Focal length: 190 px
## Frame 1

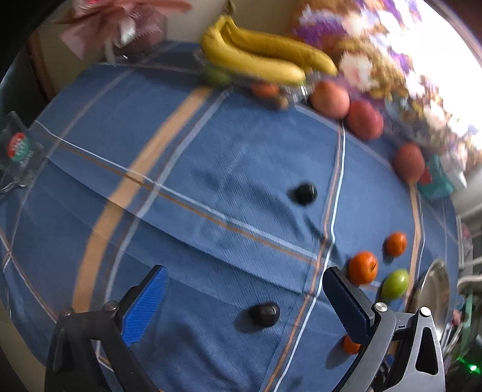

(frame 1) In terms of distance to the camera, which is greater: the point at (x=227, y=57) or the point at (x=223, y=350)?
The point at (x=227, y=57), it's more distant.
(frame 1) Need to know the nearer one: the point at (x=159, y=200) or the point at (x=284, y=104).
The point at (x=159, y=200), I think.
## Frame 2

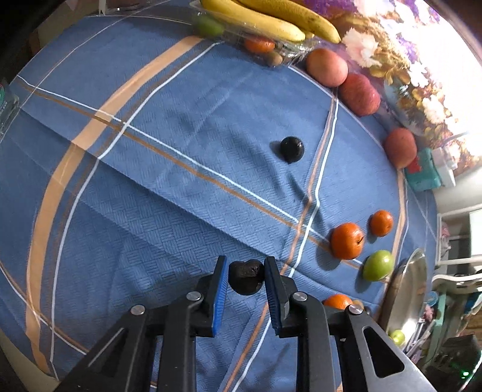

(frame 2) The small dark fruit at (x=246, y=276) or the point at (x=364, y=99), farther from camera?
The point at (x=364, y=99), I'd say.
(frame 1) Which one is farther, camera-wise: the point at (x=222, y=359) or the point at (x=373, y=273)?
That would be the point at (x=373, y=273).
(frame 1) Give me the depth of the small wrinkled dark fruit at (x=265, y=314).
Approximately 145 mm.
